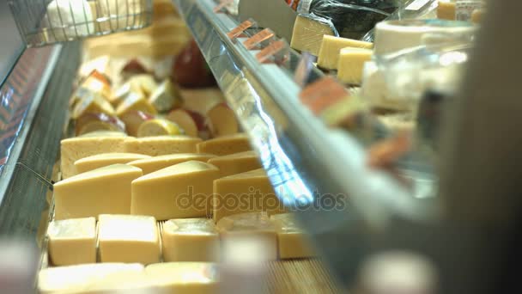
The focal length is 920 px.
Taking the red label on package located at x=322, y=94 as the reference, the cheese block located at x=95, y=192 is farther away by 0.55 m.
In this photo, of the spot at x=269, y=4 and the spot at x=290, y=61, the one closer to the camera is the spot at x=290, y=61.
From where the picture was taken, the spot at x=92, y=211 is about 1.72 m away.
